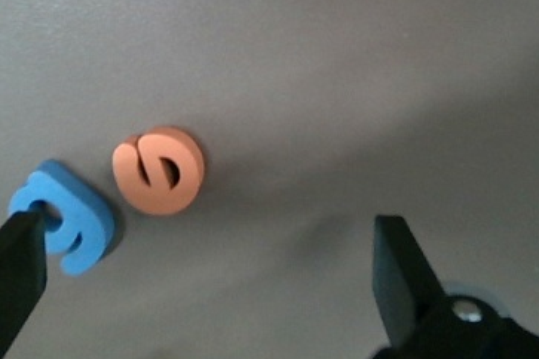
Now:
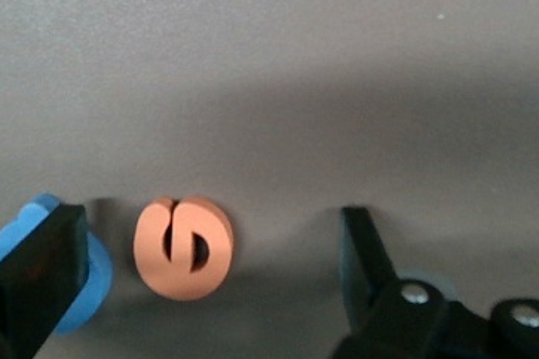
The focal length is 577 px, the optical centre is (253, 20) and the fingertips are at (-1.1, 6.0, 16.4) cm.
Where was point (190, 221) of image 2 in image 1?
[156, 149]
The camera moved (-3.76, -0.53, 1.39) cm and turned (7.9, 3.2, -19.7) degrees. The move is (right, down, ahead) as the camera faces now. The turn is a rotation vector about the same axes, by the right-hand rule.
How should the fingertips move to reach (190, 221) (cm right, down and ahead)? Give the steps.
In image 1: (156, 149)
Lens distortion: small
Without the rotation = (156, 149) rotated by (-7.9, -3.2, 19.7) degrees = (65, 188)
Disparity in x = 65 − 190 = -125 px
Pixels from centre = 65 − 253 = -188 px
Depth = (focal length × move right − pixels from centre × move ahead) ÷ disparity = (577 × (-3.76) − (-188) × 1.39) ÷ (-125) = (-2169.52 − (-261.32)) ÷ (-125) = -1908.2 ÷ (-125) = 15.3 cm
Right of the camera = (x − centre x) × depth ÷ focal length = (190 − 253) × 15.3 ÷ 577 = -1.7 cm
Down from the camera = (y − centre y) × depth ÷ focal length = (221 − 20) × 15.3 ÷ 577 = 5.3 cm
Offset = (right, down, depth) − fingertips = (-1.7, 5.3, 15.3) − (-1.1, 6.0, 16.4) = (-0.6, -0.7, -1.1) cm
Between the fingers? yes
